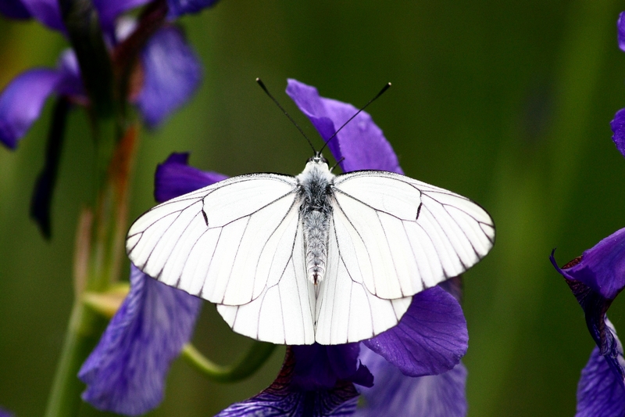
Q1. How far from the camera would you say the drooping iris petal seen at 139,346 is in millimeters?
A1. The camera is 196 mm from the drooping iris petal seen at 139,346.

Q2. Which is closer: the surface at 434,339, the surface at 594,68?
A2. The surface at 434,339, by the look of it.

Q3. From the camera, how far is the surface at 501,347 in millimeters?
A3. I'd estimate 256 mm.

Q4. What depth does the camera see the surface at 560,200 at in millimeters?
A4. It's about 260 mm away.

